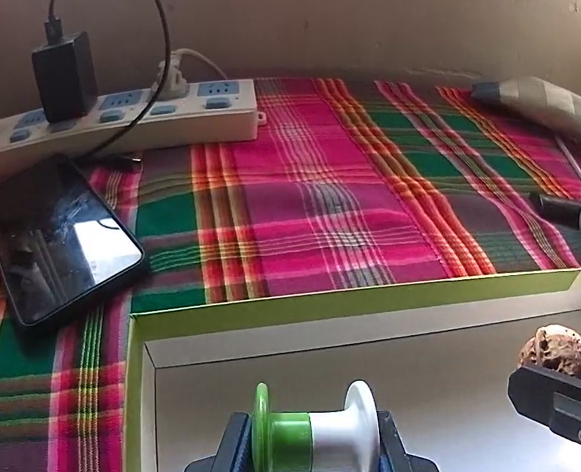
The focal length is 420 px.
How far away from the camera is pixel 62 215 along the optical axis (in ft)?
0.749

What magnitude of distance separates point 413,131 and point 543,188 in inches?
4.80

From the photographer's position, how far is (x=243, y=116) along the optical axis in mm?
304

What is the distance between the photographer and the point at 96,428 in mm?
141

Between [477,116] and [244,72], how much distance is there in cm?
25.4

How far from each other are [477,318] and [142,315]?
0.145 m

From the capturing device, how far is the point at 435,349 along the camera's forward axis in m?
0.174

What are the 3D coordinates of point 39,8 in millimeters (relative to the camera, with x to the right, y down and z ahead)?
(-261, -255, 340)

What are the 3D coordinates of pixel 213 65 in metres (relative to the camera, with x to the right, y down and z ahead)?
(-0.076, -0.174, 0.395)

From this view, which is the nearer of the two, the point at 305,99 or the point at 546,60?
the point at 305,99

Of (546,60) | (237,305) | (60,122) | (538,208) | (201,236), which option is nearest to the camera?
(237,305)

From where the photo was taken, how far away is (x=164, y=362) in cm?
16.0

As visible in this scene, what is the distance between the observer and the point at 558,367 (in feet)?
0.385

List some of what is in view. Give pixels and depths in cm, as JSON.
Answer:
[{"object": "white power strip", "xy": [116, 120], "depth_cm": 29.4}, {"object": "black smartphone", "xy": [62, 240], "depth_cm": 21.2}]

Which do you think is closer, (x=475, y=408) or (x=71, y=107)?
(x=475, y=408)

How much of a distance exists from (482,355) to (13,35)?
50.6cm

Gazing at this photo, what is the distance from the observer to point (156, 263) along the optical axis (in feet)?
0.690

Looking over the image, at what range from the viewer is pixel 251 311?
152mm
